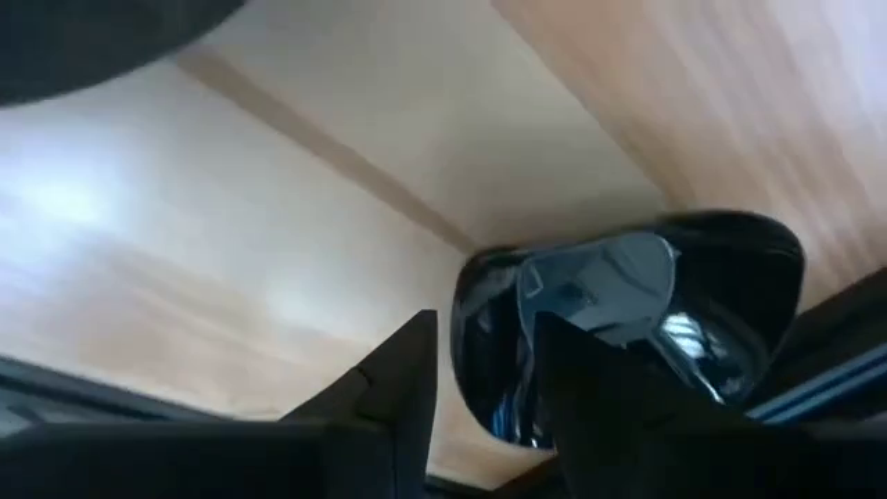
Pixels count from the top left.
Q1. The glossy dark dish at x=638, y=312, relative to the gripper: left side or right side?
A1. Right.

